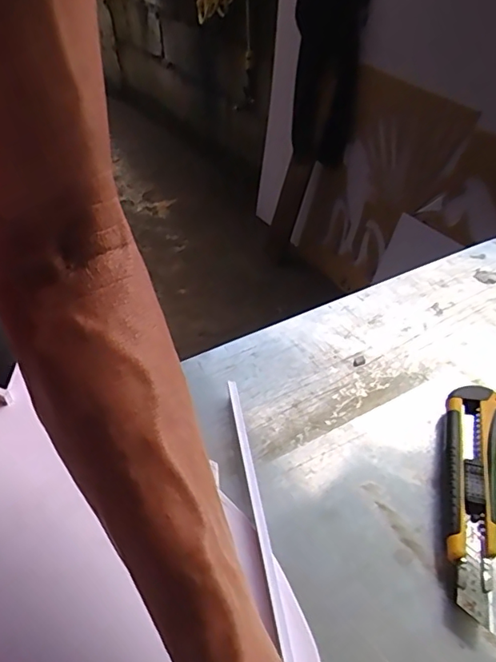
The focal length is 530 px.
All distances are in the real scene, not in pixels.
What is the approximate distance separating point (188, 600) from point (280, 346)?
273 millimetres

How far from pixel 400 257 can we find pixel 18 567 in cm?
150.1

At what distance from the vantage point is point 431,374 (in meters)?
0.43

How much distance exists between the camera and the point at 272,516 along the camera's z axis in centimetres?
33.1

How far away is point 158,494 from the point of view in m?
0.22

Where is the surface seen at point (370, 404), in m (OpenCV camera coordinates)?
(0.093, 0.057, 0.406)

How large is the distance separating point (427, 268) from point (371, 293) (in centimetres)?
8.1

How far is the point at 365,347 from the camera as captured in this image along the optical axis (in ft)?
1.50

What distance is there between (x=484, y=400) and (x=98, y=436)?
0.911 feet

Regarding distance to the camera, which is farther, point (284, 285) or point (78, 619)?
point (284, 285)

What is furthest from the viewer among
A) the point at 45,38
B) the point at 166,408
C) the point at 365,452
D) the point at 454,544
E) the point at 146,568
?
the point at 365,452

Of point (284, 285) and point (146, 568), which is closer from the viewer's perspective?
point (146, 568)

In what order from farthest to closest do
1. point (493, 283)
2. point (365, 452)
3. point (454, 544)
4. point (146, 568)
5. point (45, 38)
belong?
point (493, 283) > point (365, 452) > point (454, 544) > point (146, 568) > point (45, 38)

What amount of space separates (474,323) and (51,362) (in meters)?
0.38

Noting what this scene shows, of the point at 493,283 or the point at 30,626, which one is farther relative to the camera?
the point at 493,283

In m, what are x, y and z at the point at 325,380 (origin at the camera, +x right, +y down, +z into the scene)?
(0.062, 0.040, 0.427)

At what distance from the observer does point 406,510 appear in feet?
1.10

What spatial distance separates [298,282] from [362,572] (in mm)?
1799

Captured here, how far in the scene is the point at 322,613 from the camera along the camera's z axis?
28.8 cm

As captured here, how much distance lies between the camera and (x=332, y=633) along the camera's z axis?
280 mm

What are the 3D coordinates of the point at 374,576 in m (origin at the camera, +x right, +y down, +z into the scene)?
(0.074, 0.145, 0.306)

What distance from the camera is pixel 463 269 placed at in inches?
21.66

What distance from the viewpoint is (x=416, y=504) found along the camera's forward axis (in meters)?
0.34
